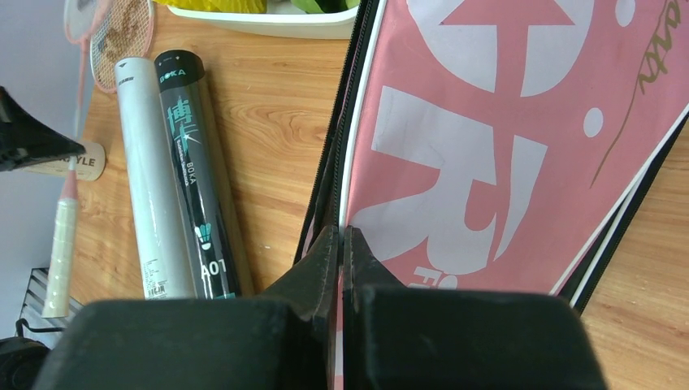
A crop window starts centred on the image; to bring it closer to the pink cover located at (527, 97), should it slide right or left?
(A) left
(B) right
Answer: B
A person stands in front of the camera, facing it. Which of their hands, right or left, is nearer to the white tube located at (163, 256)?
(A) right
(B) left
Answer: A
